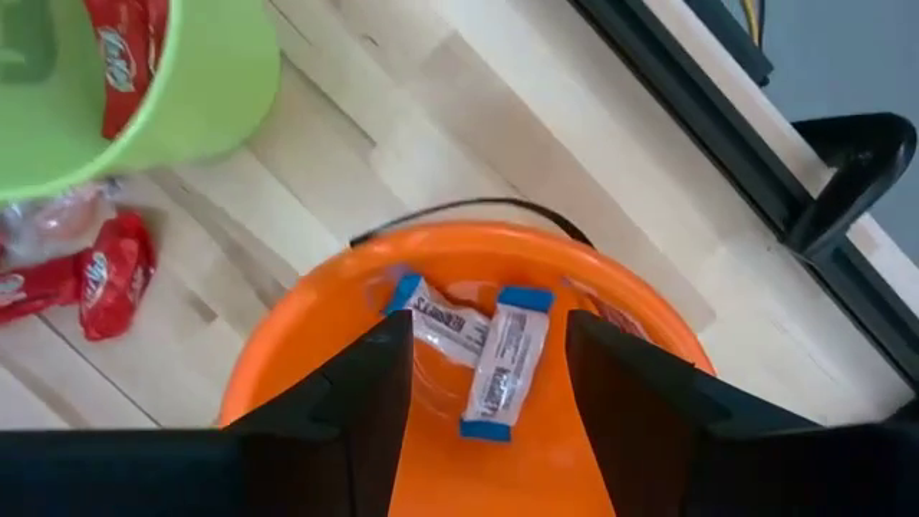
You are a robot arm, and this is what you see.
The length of the red wrapper at column 117, row 263 is what, in millimeters?
Answer:
75
The orange bucket at column 532, row 476 from the red wrapper at column 117, row 263, distance, in millimeters?
Answer:
261
